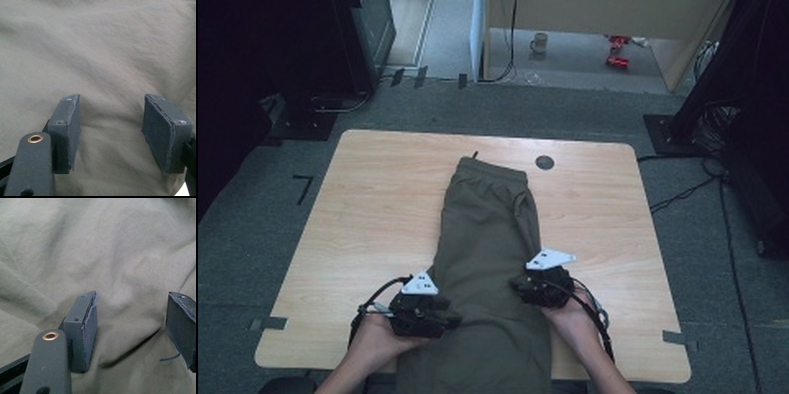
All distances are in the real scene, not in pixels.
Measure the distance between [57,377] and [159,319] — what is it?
80 millimetres

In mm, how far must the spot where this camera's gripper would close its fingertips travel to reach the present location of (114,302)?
12

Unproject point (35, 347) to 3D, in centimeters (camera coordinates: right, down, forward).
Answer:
(-2.2, 1.8, 6.5)

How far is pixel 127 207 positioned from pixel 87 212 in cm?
3.7

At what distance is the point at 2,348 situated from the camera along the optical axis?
10.1 cm

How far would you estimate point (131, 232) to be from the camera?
14.9 centimetres

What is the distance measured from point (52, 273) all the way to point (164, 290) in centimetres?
7.8

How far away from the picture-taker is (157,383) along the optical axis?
9.4 centimetres

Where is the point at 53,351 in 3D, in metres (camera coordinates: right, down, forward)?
(-0.015, 0.019, 0.062)

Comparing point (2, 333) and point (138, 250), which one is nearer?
point (2, 333)

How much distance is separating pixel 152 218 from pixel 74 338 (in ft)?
0.45

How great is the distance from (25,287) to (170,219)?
14.3 centimetres

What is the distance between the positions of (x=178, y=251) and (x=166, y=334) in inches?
3.26

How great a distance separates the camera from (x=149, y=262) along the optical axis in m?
0.14

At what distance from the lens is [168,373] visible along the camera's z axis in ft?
0.32

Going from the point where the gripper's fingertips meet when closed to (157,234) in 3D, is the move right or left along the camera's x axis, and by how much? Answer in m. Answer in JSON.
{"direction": "right", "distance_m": 0.032}

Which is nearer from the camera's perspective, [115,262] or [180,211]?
[115,262]

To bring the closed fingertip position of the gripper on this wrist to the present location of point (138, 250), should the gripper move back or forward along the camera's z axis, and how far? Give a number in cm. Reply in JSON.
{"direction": "forward", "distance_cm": 3.5}

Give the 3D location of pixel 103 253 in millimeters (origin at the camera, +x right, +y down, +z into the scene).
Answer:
(4, -32, 131)

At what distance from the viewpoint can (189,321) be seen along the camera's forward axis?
0.07m

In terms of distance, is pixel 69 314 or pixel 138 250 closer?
pixel 69 314

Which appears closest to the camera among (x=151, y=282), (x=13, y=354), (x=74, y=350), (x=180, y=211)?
(x=74, y=350)

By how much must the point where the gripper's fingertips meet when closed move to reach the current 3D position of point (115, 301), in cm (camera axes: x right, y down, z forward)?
(-1.1, -0.3, 0.5)

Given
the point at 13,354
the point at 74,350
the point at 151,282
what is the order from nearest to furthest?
1. the point at 74,350
2. the point at 13,354
3. the point at 151,282

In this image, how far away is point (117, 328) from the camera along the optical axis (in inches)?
4.17

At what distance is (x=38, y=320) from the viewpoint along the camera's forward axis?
0.363 ft

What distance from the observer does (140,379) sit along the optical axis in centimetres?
9.5
